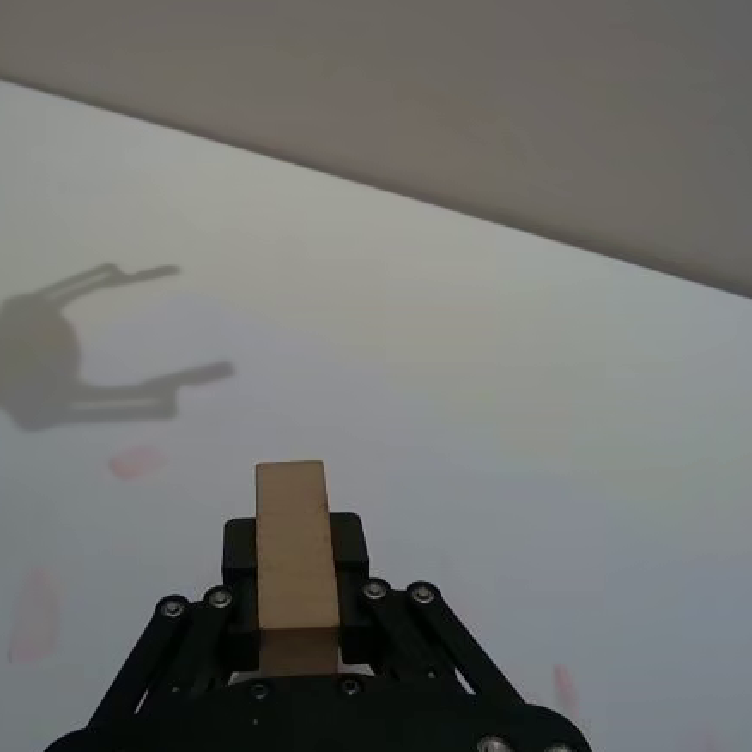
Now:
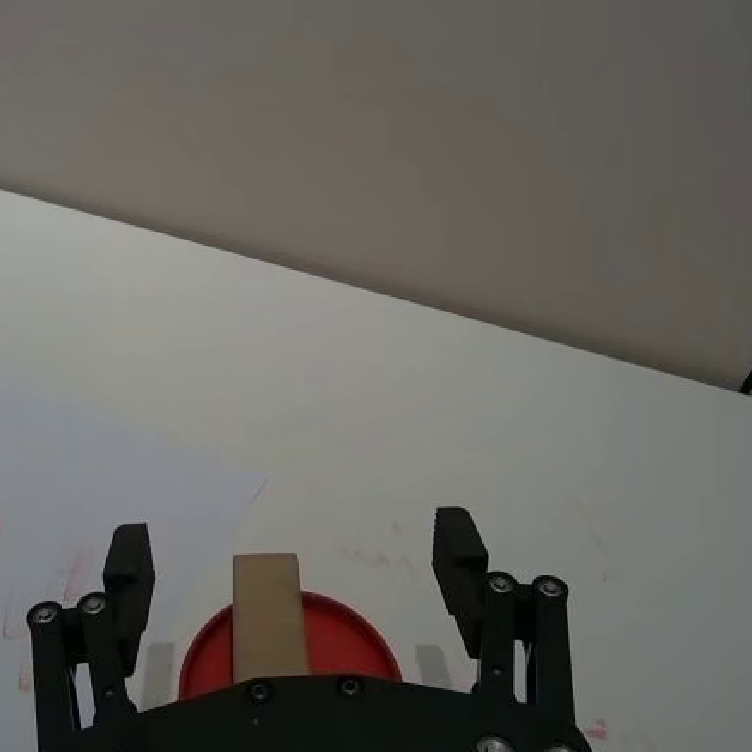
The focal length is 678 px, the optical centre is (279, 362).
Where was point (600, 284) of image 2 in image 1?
out of view
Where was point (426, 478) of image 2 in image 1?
out of view
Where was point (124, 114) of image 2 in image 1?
[559, 121]
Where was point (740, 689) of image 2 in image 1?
out of view
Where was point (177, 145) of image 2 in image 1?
[627, 161]
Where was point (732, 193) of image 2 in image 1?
out of view
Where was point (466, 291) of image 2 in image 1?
out of view
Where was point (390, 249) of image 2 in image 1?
out of view
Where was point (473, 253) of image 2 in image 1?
out of view
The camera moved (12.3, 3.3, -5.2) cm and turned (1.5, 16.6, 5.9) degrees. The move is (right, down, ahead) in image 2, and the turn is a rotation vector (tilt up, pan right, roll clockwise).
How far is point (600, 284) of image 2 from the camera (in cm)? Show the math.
In image 1: out of view, so can't triangulate
Depth ≈ 36.8 cm
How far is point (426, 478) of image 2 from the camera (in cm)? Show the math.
In image 1: out of view, so can't triangulate
Depth ≈ 28.8 cm
